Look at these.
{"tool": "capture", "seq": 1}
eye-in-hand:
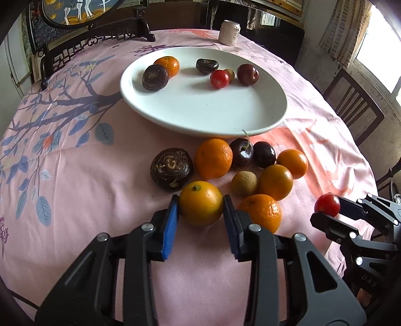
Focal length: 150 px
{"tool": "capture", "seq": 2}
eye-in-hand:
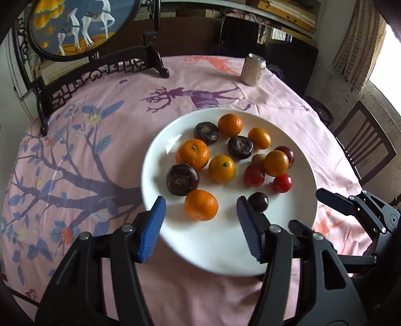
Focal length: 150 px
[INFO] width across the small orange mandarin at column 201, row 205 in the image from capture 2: 3.7 cm.
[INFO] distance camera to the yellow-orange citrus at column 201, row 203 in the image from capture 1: 10.4 cm.
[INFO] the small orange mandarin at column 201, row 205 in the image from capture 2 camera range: 15.4 cm.
